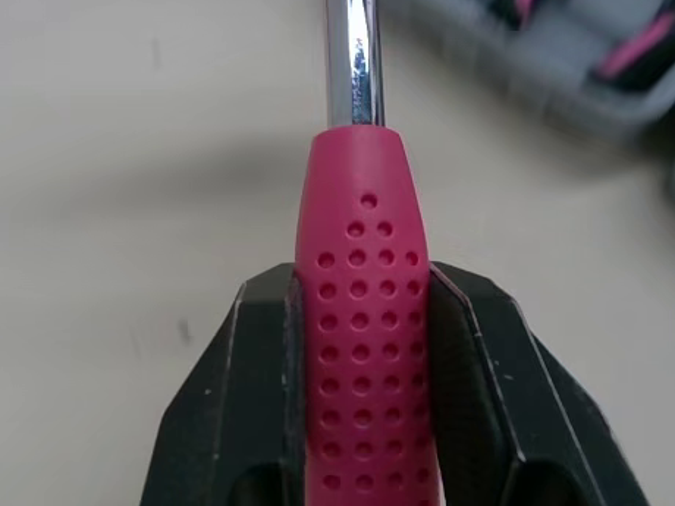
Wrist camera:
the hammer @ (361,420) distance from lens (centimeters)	8.0
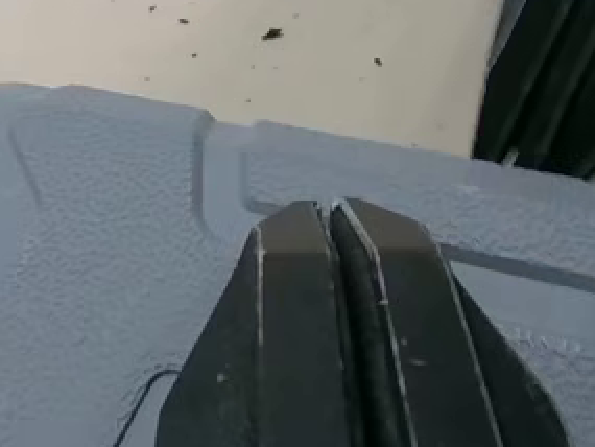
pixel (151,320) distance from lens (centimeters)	10.3
